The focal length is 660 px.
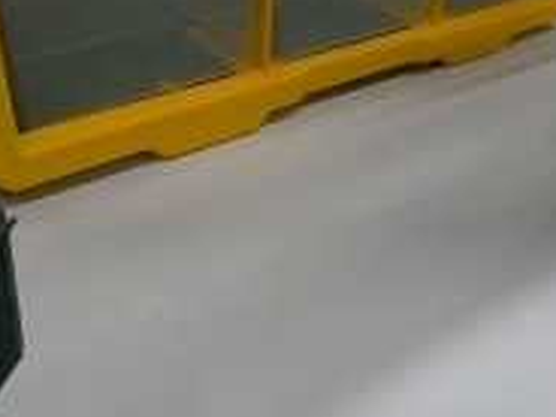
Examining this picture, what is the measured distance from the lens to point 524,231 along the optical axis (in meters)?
0.270

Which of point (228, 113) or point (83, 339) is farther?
point (228, 113)

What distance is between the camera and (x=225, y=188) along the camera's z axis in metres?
0.280

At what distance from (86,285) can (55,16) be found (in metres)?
0.098

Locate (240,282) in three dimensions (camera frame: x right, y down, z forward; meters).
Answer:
(-0.014, 0.026, 0.235)

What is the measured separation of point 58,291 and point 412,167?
165 millimetres

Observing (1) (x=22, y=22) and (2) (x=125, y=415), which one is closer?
(2) (x=125, y=415)

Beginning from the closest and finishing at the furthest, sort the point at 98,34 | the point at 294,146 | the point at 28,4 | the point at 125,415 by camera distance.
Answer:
the point at 125,415 < the point at 28,4 < the point at 98,34 < the point at 294,146

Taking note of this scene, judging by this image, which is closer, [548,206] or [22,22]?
[22,22]

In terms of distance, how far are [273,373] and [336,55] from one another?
7.31 inches

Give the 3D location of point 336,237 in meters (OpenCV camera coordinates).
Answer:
(0.023, 0.011, 0.259)

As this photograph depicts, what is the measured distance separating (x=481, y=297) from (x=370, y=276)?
40 millimetres

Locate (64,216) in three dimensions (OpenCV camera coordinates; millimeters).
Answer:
(-84, 3, 258)

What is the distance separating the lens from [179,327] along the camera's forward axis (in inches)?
8.48

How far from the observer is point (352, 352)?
0.697ft

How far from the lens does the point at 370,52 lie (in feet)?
1.127

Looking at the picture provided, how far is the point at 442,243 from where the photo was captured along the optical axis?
0.853ft

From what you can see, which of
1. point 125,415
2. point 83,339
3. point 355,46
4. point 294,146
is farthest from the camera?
point 355,46

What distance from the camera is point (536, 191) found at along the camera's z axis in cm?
29.3

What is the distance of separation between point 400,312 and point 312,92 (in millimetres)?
141

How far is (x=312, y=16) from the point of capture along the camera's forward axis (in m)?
0.319

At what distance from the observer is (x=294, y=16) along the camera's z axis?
0.311 metres

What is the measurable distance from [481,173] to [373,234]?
0.074 meters
